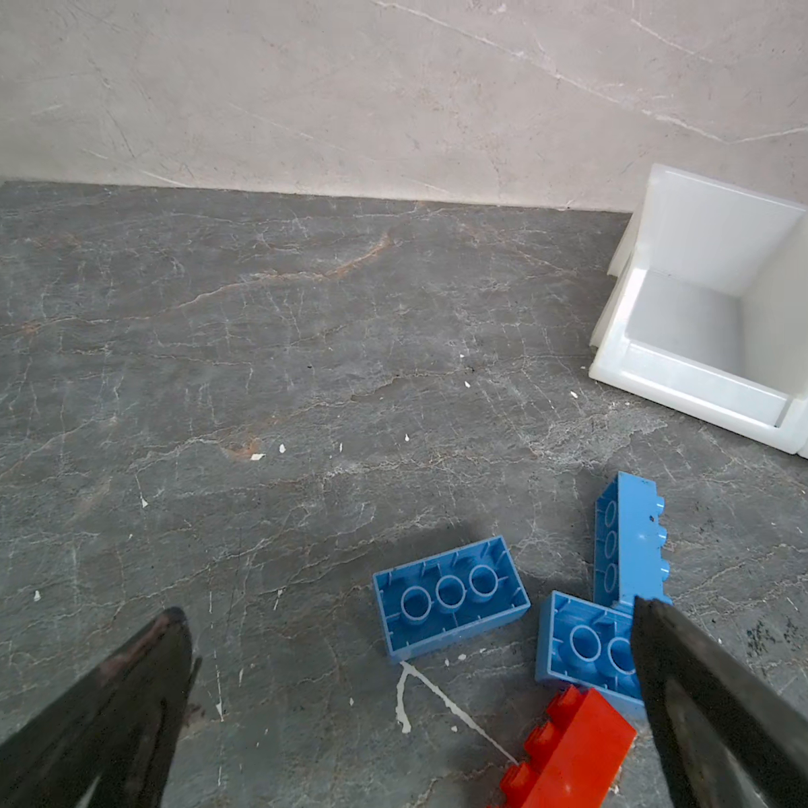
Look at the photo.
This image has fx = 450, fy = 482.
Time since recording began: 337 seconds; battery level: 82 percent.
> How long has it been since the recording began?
337 seconds
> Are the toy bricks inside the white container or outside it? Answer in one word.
Outside
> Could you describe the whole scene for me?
A dark grey veined surface fills most of the view, with a paler, stone-like wall or panel behind it. Three blue toy bricks and a red one lie towards the bottom, and an open white plastic container sits at the right edge. Two dark, blurry gripper fingers come in from the lower corners.
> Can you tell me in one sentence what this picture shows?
A few blue and red toy bricks lie on a dark, marble-like surface near an open white plastic container, with two dark gripper fingers reaching in from the bottom.
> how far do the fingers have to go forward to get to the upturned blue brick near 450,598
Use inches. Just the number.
3.2
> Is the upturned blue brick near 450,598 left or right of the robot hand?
right
